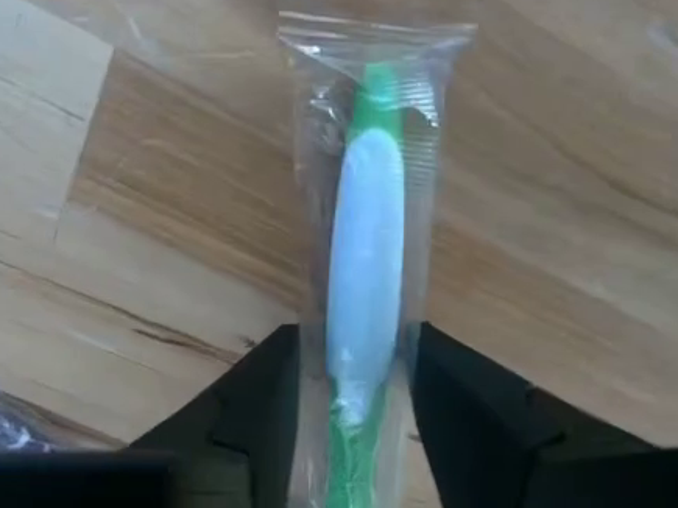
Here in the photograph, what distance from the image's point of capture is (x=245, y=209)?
0.095 metres

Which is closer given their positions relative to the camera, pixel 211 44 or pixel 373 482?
pixel 211 44

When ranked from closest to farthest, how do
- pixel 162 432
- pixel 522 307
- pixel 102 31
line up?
pixel 162 432 < pixel 102 31 < pixel 522 307

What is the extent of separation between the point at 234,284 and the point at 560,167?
0.065 metres

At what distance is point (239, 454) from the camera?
0.055 m

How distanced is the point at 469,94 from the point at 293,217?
0.123ft

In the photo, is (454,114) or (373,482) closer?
(454,114)

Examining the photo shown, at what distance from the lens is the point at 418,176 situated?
0.091 metres

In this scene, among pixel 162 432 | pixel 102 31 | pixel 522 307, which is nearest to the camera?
pixel 162 432

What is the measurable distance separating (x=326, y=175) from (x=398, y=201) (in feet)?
0.045

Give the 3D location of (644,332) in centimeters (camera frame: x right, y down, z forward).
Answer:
(6.3, 1.6, 10.7)

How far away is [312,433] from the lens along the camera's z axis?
11.5 centimetres

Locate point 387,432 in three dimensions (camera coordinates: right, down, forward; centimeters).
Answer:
(1.1, 4.0, 11.3)

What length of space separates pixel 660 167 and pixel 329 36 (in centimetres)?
6.3

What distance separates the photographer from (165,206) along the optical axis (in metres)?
0.095

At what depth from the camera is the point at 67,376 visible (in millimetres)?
112

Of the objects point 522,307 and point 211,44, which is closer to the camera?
point 211,44

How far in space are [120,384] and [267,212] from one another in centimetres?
5.5

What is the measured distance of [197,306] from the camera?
10.4cm

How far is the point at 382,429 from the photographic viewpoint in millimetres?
112

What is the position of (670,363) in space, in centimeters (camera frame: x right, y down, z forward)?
(7.0, 2.3, 11.0)

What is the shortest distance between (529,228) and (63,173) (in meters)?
0.088

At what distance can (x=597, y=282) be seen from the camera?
102 mm
